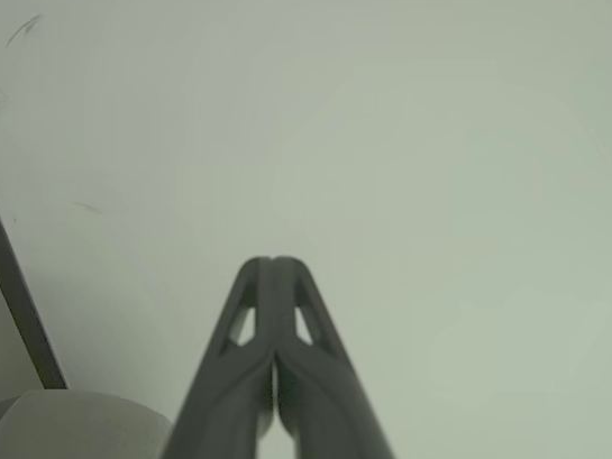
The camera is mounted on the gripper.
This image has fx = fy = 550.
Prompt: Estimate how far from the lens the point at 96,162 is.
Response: 78.4 cm

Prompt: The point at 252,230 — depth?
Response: 84.6 cm

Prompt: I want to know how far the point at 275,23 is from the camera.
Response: 70.8 cm

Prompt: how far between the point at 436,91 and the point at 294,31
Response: 20.9 cm

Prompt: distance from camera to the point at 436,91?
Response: 75.4 cm

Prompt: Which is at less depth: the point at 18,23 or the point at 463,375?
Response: the point at 18,23

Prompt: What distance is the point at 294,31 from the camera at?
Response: 71.5 cm

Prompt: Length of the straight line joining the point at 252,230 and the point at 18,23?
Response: 42.8 cm

